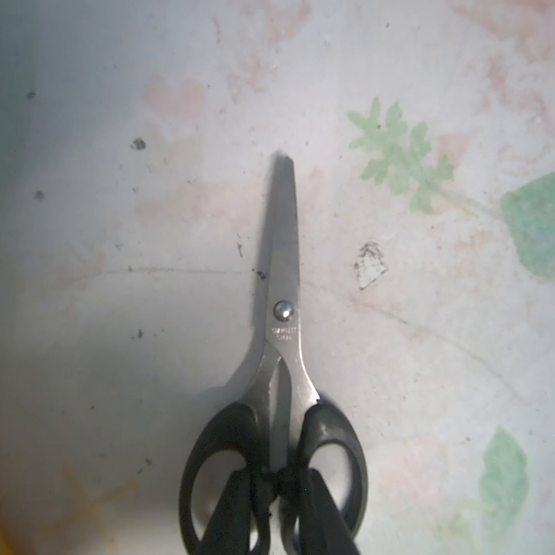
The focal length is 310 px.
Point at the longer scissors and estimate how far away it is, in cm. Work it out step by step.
Pixel: (239, 428)
Endpoints: (273, 174), (273, 501)
Apparent size = 501 − 174 = 327 px
Real size ≈ 9.2 cm
Distance = focal length × real size / apparent size = 310 × 9.2 / 327 = 8.7 cm
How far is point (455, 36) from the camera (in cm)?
8.7
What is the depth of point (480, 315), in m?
0.099
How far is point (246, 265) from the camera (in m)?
0.091
